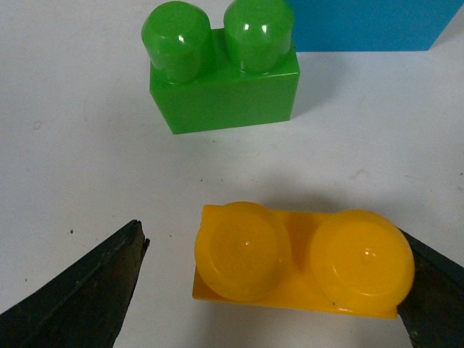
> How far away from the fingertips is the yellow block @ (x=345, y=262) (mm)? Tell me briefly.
roughly 35 millimeters
